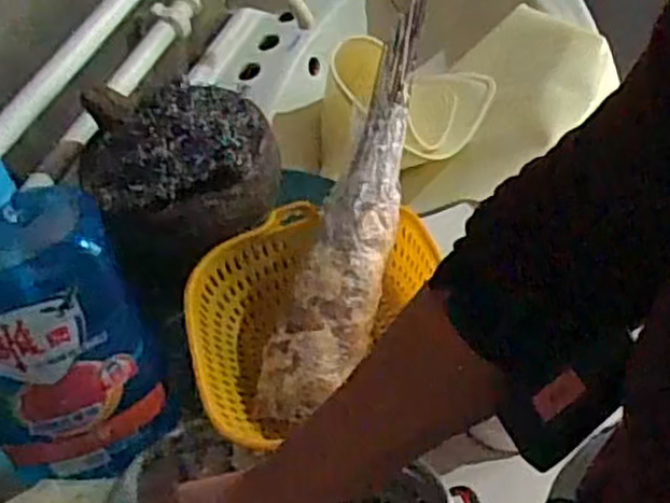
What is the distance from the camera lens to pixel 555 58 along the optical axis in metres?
0.809

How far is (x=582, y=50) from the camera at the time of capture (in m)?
0.804

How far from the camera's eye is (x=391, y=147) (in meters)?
0.622

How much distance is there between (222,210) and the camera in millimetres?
637

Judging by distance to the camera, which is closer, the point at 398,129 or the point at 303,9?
the point at 398,129

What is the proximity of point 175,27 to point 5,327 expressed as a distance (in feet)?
1.270

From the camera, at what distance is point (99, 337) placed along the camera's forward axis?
514 mm

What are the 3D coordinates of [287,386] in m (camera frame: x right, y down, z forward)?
(-0.032, 0.096, 0.584)

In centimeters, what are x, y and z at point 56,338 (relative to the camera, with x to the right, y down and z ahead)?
(-16.2, 5.1, 50.4)

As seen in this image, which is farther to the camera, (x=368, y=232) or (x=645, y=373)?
(x=368, y=232)

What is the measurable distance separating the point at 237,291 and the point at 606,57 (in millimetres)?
448

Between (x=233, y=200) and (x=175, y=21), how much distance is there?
0.815 feet

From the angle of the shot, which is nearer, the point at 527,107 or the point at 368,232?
the point at 368,232

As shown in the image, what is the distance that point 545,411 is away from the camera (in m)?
0.336

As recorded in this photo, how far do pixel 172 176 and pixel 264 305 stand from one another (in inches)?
5.22

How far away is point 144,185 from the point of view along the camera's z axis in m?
0.614

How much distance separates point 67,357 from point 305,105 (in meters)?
0.484

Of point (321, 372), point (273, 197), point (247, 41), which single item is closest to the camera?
point (321, 372)

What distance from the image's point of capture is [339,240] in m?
0.604

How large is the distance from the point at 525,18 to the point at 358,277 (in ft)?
1.427

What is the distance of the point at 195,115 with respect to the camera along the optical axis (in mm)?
623

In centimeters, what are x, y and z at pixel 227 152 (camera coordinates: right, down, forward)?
(-7.9, -7.6, 61.4)

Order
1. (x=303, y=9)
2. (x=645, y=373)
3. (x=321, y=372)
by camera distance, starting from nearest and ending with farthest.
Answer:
(x=645, y=373), (x=321, y=372), (x=303, y=9)
